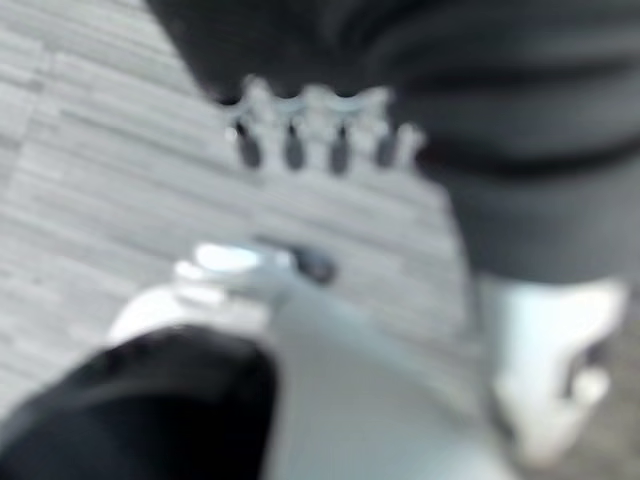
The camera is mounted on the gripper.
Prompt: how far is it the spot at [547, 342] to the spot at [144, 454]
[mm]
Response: Straight line: 212 mm.

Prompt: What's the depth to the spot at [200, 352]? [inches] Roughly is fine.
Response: About 7 in.

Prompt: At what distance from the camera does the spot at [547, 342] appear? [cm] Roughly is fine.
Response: Roughly 18 cm from the viewpoint.

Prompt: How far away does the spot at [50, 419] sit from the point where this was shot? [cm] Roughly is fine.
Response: 14 cm from the camera.

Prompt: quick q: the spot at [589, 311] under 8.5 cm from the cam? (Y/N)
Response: N.

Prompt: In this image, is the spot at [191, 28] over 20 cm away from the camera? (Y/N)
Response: N.

